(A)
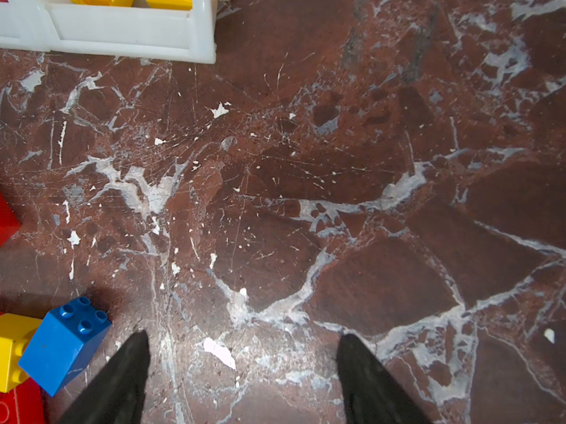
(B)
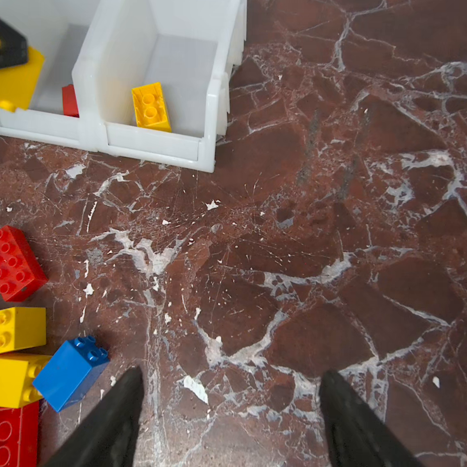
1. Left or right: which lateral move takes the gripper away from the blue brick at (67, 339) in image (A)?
right
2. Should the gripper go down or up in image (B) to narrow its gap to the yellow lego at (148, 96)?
up
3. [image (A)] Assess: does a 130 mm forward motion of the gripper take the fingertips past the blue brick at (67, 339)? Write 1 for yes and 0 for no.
1
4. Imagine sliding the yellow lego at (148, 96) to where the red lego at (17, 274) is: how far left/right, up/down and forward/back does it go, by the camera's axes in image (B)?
left by 109 mm, down by 170 mm, back by 41 mm
